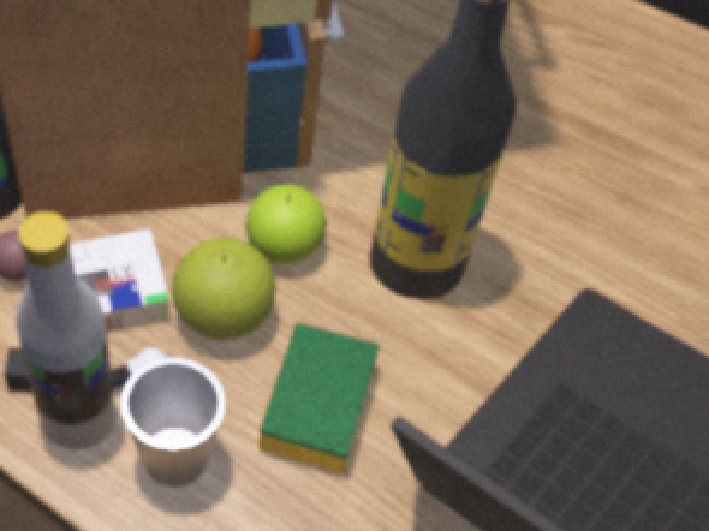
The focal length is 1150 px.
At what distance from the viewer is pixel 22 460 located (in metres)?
0.830

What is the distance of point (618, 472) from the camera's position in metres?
0.871

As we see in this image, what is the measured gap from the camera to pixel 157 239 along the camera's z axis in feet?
3.165

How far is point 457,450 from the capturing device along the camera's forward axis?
0.866 m

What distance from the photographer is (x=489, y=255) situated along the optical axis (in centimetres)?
98.9

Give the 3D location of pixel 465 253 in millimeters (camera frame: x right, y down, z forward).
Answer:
(80, -9, 927)

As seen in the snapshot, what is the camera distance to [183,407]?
835mm

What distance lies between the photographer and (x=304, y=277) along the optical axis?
3.139 ft

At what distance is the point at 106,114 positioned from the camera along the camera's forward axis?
87.6cm

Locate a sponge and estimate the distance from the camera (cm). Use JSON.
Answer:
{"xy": [318, 397], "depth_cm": 85.5}
